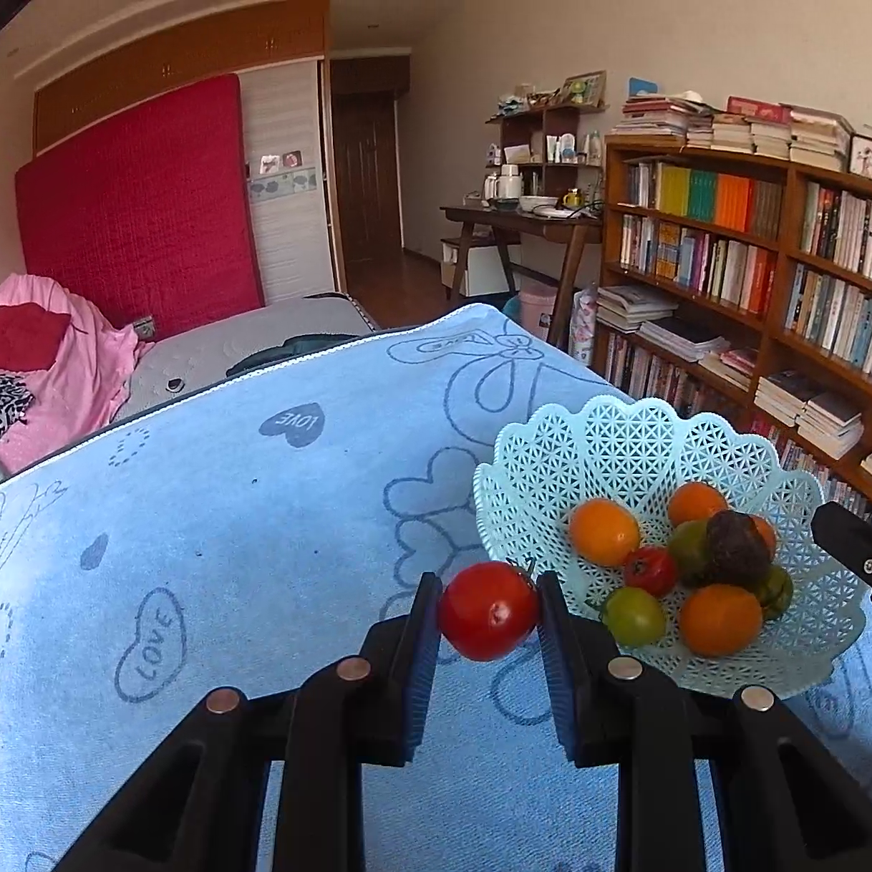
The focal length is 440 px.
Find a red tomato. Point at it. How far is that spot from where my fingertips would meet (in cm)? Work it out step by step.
Where the fingertips would meet: pixel (488, 587), depth ~ 13.1 cm
Red tomato: pixel (488, 611), depth ~ 10.5 cm
Ahead = object depth - fingertip depth = 10.5 - 13.1 = -2.6 cm
Right of the fingertips ~ 0.0 cm
Down from the fingertips ~ -0.1 cm
Distance = sqrt(ahead**2 + right**2 + down**2) = sqrt((-2.6)**2 + 0.0**2 + (-0.1)**2) = 2.6 cm
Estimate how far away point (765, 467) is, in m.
0.252
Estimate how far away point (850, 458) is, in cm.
98.3
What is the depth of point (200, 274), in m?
2.172
